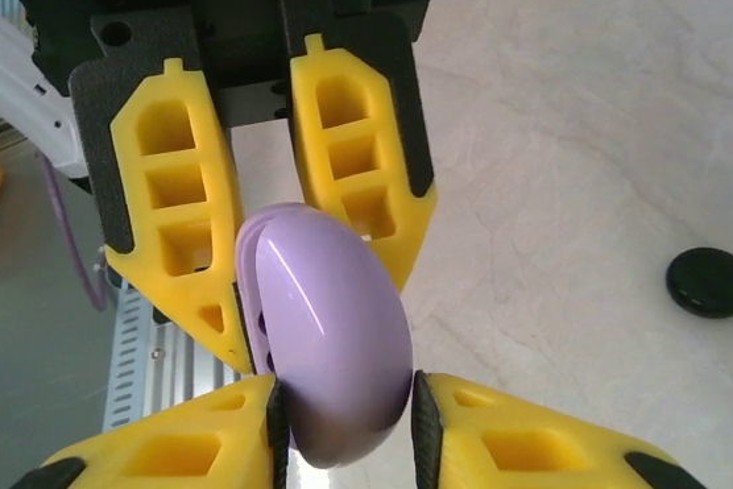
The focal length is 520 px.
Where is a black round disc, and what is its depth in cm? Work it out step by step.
Location: (711, 282)
Edge pixels: (710, 248), (710, 318)
Size in pixels = 318 - 248 = 70 px
Physical size ≈ 4.7 cm
Depth = focal length * physical size / size in pixels = 520 * 4.7 / 70 = 34.9 cm
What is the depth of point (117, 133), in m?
0.10
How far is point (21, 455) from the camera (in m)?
0.46
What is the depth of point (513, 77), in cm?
51.9
